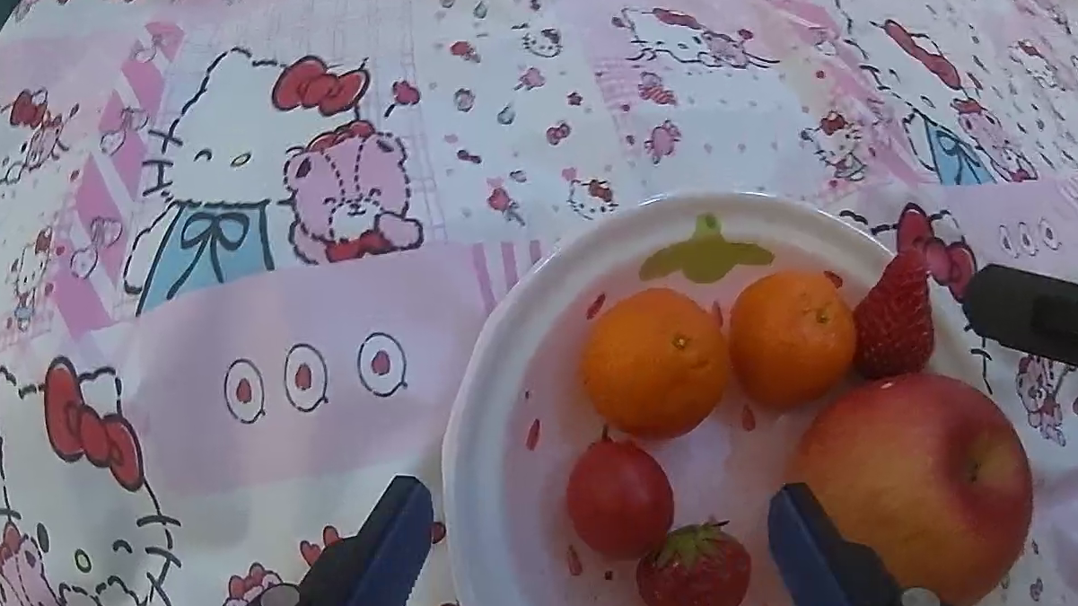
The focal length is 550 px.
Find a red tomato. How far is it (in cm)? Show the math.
Pixel: (617, 491)
Endpoints: (566, 499), (672, 499)
Span in the image = 672 - 566 = 106 px
Physical span: about 2.9 cm
Depth = focal length * physical span / span in the image = 550 * 2.9 / 106 = 15.0 cm
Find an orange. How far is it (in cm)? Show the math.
Pixel: (652, 362)
Endpoints: (593, 404), (718, 326)
Span in the image = sqrt((718 - 593)^2 + (404 - 326)^2) = 147 px
Physical span: about 4.2 cm
Depth = focal length * physical span / span in the image = 550 * 4.2 / 147 = 15.7 cm
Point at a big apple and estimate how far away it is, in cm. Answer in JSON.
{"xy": [916, 467], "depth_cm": 11.9}
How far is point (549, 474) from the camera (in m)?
0.161
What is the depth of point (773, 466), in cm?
18.0
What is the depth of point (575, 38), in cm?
21.7
